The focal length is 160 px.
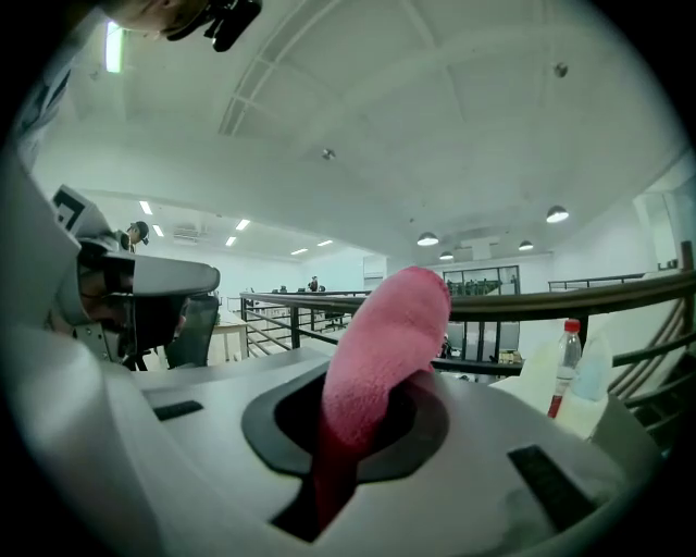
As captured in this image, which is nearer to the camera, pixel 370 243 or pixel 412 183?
pixel 412 183

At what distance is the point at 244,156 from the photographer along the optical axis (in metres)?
1.92

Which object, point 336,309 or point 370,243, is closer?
point 336,309

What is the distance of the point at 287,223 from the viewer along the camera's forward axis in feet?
8.62

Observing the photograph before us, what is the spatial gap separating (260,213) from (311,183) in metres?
1.18

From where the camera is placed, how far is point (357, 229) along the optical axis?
3.84 meters

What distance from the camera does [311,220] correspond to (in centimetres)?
295.3

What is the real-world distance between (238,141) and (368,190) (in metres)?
2.95

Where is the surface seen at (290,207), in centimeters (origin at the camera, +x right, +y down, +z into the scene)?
(-100.5, -118.0, 263.0)

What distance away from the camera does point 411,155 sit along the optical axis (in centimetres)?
261.4

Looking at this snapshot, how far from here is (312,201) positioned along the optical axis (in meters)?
2.91

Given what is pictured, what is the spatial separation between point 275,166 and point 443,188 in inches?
146.00

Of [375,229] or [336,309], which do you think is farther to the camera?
[375,229]

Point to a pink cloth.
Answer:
(381, 358)

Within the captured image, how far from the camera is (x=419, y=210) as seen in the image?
4.42m

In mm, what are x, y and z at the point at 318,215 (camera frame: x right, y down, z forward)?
(-597, -1149, 3033)

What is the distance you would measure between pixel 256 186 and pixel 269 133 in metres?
0.94

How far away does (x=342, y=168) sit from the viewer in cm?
306.2
